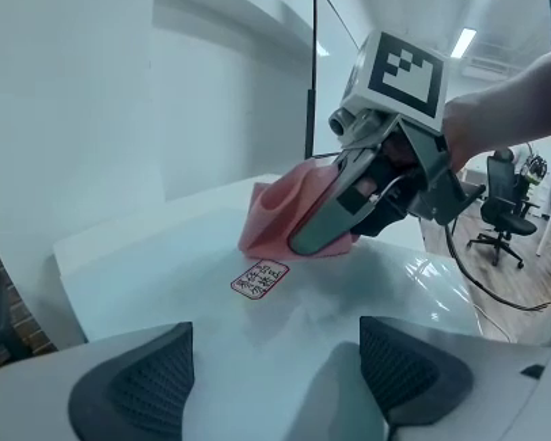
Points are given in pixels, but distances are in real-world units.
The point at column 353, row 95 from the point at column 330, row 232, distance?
10.2 cm
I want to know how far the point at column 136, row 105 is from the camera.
39.4 cm
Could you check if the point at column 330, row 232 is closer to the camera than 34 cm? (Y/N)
Y
